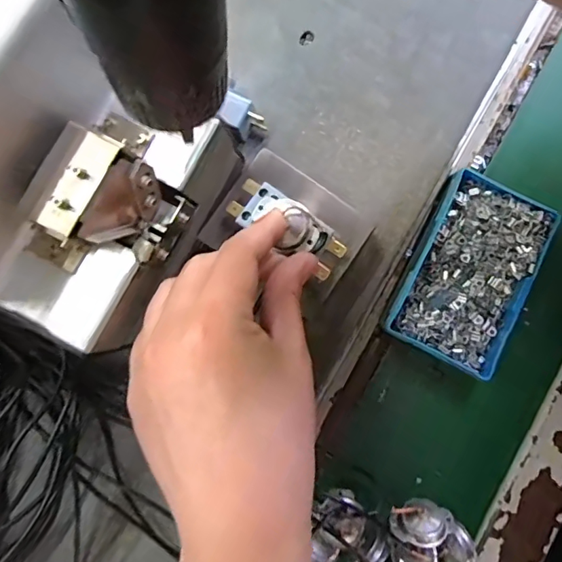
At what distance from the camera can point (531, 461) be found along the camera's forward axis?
0.32 meters

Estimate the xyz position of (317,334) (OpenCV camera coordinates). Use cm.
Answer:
(2.4, 3.2, 32.4)

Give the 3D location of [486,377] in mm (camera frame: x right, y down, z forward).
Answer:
(124, 56, 304)

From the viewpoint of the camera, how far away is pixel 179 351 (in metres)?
0.20

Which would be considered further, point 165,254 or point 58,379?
point 58,379

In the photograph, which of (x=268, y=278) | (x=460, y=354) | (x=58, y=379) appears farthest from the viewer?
(x=460, y=354)

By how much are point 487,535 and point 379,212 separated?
0.669 feet

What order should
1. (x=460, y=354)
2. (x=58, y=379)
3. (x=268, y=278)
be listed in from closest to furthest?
(x=268, y=278), (x=58, y=379), (x=460, y=354)

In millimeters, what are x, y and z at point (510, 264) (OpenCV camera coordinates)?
(145, -12, 309)

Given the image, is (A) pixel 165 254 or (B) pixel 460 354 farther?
(B) pixel 460 354

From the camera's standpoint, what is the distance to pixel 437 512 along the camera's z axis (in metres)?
0.31

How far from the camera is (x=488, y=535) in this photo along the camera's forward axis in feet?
1.03

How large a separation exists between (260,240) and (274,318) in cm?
3.5

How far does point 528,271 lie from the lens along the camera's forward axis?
0.30 m

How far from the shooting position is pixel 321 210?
0.922 ft

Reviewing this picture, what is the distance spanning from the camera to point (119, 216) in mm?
228

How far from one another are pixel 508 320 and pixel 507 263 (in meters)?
0.04

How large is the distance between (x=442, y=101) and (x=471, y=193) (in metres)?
0.06

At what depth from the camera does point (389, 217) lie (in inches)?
11.95

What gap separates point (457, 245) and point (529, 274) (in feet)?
0.15

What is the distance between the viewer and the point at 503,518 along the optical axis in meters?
0.32

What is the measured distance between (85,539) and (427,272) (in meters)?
0.26

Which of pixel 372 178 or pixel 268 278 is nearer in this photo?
pixel 268 278
